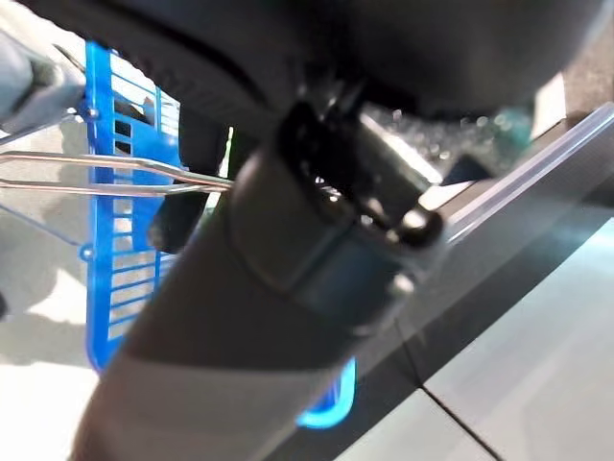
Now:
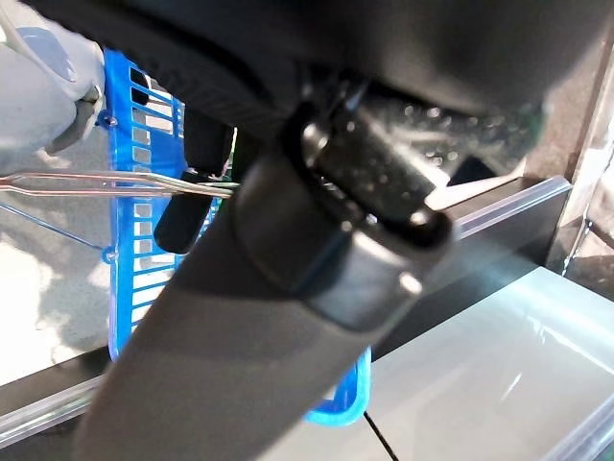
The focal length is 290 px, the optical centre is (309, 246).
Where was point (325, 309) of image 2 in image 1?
moved
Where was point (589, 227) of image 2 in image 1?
out of view
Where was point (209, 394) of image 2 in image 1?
moved
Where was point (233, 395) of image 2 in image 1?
moved
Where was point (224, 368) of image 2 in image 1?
moved
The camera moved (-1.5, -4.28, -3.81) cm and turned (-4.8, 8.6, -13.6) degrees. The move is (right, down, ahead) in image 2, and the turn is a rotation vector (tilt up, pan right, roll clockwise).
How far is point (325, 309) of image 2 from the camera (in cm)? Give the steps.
Match in image 1: it moved, so can't triangulate
Estimated depth ≈ 5.1 cm
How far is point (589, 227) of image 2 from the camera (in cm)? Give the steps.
Match in image 1: out of view, so can't triangulate
Estimated depth ≈ 97.7 cm
